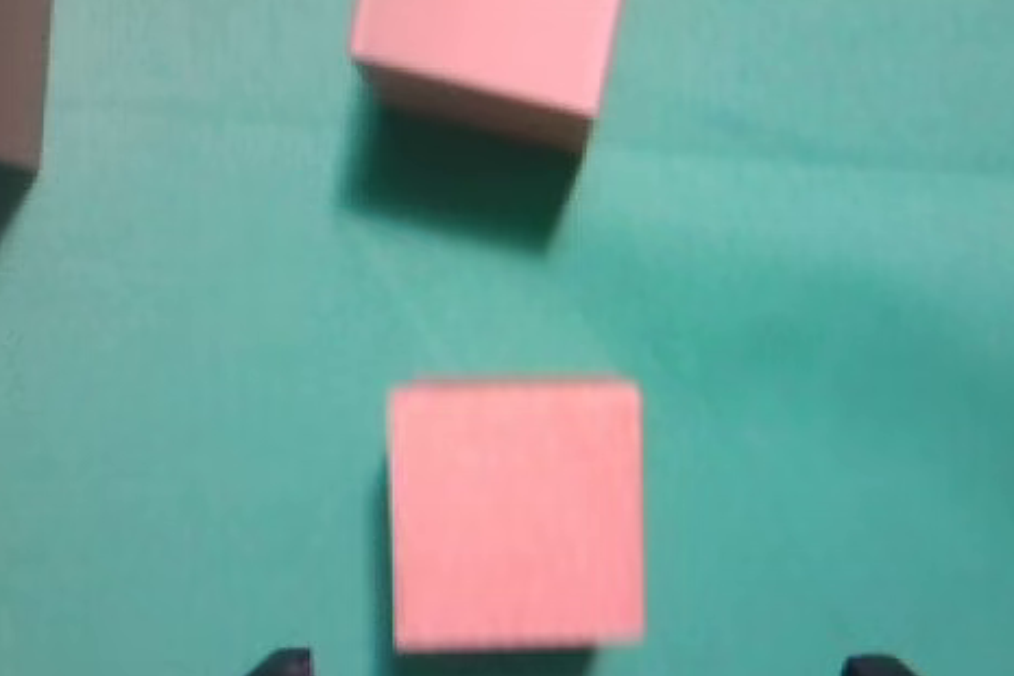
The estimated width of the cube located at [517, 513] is 3.0 cm.
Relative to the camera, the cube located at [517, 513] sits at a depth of 12.6 cm.
